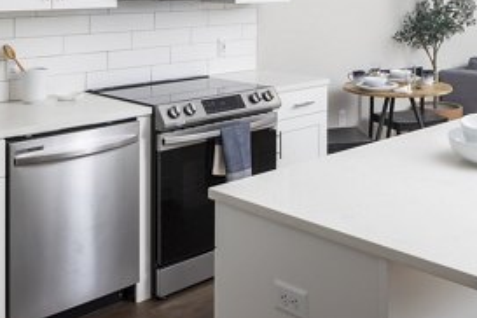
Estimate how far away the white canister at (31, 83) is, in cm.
341.4
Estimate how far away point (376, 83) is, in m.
4.910
